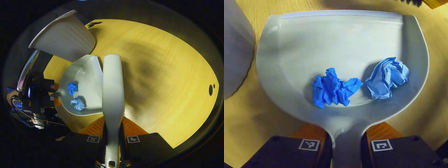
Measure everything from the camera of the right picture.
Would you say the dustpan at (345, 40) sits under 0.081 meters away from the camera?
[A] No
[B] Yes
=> [A] No
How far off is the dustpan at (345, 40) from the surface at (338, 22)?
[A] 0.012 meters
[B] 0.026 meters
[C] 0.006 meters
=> [B] 0.026 meters
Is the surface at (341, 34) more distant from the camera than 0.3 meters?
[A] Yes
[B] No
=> [B] No
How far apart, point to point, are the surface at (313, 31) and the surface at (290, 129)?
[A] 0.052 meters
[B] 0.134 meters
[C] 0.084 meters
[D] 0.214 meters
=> [B] 0.134 meters
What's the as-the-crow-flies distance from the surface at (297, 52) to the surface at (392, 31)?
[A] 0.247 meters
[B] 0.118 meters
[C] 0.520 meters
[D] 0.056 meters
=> [B] 0.118 meters
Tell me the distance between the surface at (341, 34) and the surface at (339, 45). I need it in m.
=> 0.015 meters
